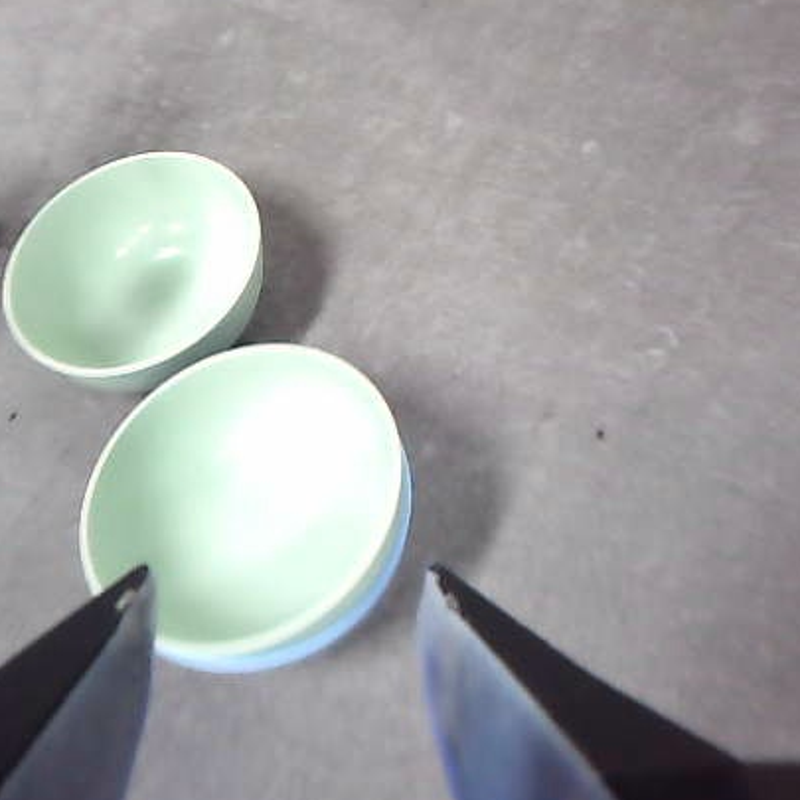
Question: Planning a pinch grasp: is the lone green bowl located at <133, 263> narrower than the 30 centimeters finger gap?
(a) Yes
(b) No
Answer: a

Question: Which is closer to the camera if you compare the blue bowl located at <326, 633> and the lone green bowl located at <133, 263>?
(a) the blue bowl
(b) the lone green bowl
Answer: a

